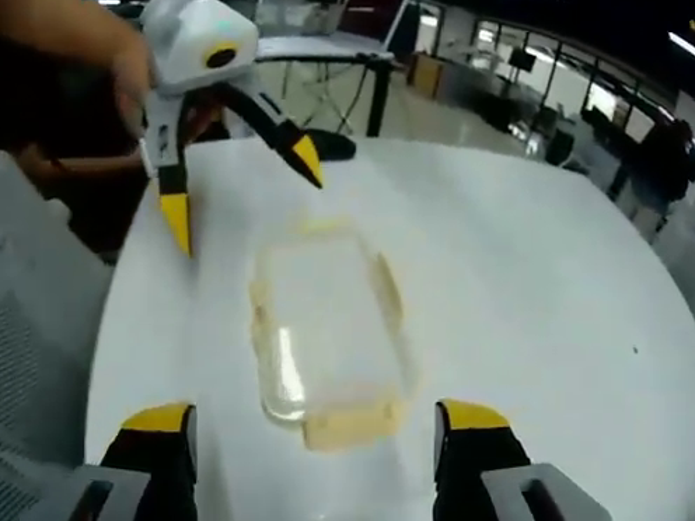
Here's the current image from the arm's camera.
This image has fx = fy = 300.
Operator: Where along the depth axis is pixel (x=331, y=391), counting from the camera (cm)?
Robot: 18.3 centimeters
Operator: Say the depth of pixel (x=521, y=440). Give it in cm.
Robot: 17.0 centimeters
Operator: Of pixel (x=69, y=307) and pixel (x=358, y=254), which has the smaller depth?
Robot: pixel (x=69, y=307)
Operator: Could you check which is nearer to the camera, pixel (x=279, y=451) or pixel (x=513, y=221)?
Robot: pixel (x=279, y=451)
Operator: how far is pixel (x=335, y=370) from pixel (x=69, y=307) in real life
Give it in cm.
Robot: 22.3 centimeters
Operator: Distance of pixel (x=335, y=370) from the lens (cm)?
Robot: 19.5 centimeters
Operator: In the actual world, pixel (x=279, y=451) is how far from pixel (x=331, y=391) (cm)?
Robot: 5.3 centimeters
